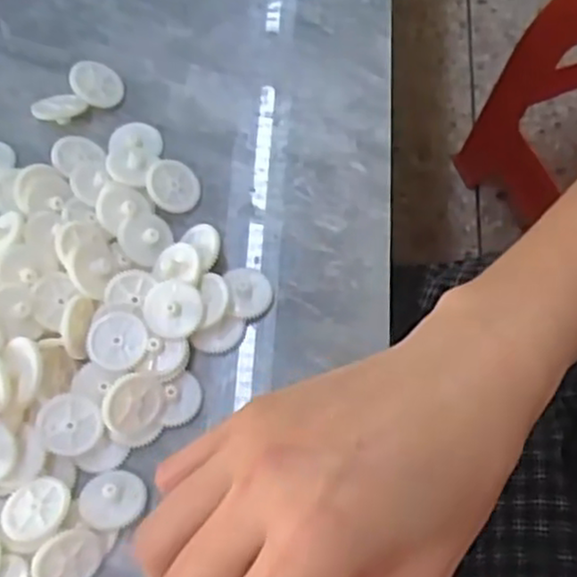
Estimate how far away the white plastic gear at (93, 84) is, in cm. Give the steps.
Edge pixels: (69, 83), (123, 83)
Actual size ~ 2.3 cm
Apparent size = 123 - 69 = 54 px
Focal length ~ 700 px
Distance = focal length * actual size / apparent size = 700 * 2.3 / 54 = 29.8 cm
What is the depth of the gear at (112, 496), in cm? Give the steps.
Edge pixels: (78, 500), (147, 500)
Actual size ~ 2.4 cm
Apparent size = 147 - 78 = 69 px
Distance = focal length * actual size / apparent size = 700 * 2.4 / 69 = 24.3 cm
